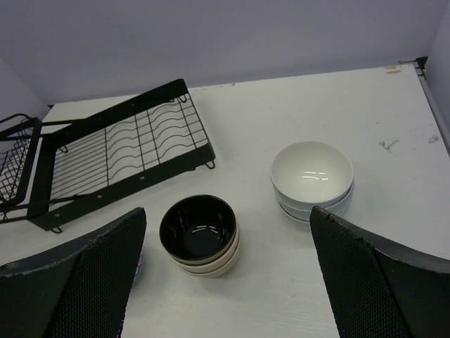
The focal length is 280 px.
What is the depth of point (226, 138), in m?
0.647
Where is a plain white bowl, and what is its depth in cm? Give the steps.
Position in the image: (311, 174)
Edges: (271, 180), (352, 168)
Span in the image = sqrt((352 - 271)^2 + (180 - 168)^2) = 82 px
True span ≈ 11.9 cm
Depth = focal length * true span / span in the image = 280 * 11.9 / 82 = 40.6 cm
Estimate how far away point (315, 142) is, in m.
0.432
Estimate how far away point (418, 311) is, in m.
0.064
